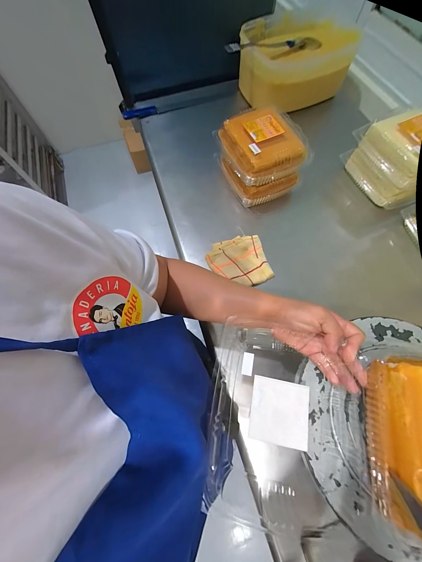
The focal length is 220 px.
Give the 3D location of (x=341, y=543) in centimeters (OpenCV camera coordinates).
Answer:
(19.8, 39.8, 32.8)

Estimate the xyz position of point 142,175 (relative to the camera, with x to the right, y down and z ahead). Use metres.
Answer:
(-0.615, -0.944, 1.930)

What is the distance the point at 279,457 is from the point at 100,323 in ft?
1.313

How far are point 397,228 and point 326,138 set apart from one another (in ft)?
1.753

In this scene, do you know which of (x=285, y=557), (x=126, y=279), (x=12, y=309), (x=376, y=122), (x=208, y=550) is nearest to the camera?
(x=12, y=309)

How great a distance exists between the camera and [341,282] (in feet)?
1.729

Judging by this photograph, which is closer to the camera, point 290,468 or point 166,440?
point 166,440

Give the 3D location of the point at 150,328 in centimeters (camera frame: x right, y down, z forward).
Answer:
(-5.8, 4.5, 20.7)

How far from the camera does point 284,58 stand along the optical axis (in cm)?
66.6

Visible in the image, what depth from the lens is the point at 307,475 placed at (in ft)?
1.180

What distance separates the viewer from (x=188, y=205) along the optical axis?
588mm

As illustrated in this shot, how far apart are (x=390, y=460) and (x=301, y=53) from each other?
3.382 ft

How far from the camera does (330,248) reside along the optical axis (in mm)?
528

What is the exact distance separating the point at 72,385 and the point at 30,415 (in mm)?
24

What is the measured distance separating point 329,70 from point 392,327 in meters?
0.808

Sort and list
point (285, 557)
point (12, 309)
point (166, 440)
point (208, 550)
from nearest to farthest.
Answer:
point (12, 309), point (166, 440), point (285, 557), point (208, 550)

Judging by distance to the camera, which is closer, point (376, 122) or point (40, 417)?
point (40, 417)

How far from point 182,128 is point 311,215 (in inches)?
20.82

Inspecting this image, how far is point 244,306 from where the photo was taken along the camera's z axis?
32.5 cm

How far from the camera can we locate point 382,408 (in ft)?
0.840

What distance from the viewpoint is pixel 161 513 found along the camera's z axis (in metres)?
0.145

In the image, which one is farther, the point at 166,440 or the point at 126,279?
the point at 126,279

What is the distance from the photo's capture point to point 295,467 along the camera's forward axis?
0.368 metres
